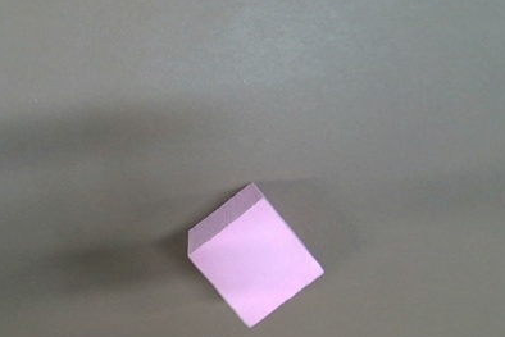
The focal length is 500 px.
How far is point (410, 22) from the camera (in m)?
0.33
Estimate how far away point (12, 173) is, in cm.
34.8
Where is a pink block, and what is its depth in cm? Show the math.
Pixel: (244, 245)
Endpoints: (214, 211), (286, 300)
Apparent size = sqrt((286 - 214)^2 + (300 - 211)^2) = 114 px
True size ≈ 7.4 cm
Depth = focal length * true size / apparent size = 500 * 7.4 / 114 = 32.5 cm
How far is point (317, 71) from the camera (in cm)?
33.7
